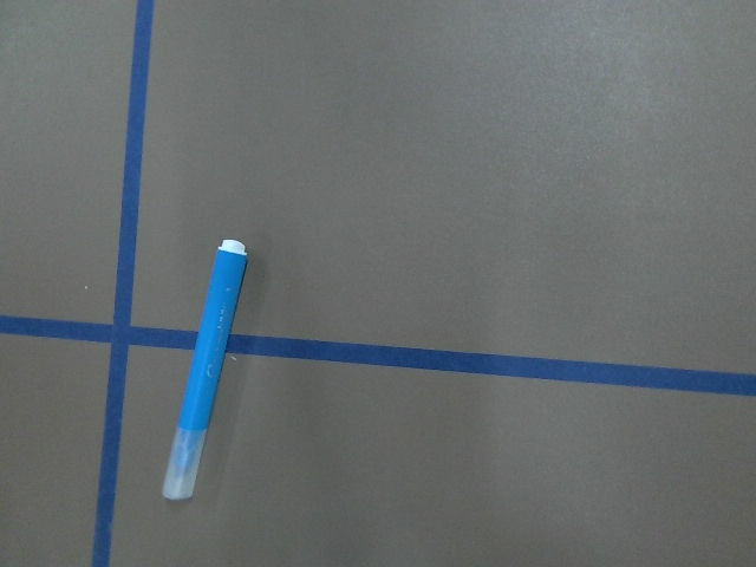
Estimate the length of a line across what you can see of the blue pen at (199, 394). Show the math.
Actual size ≈ 13.4 cm
Edge pixels: (175, 499), (235, 241)
Size in the image = √((235 - 175)² + (499 - 241)²) = 265 px
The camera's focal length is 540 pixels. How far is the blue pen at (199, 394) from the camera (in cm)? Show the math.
Depth = focal length × actual size / size in the image = 540 × 13.4 / 265 = 27.3 cm
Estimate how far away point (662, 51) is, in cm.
26.5
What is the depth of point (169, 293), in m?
0.293
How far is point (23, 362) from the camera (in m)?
0.302
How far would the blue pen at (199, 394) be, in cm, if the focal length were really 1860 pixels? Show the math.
Depth = focal length × actual size / size in the image = 1860 × 13.4 / 265 = 94.1 cm
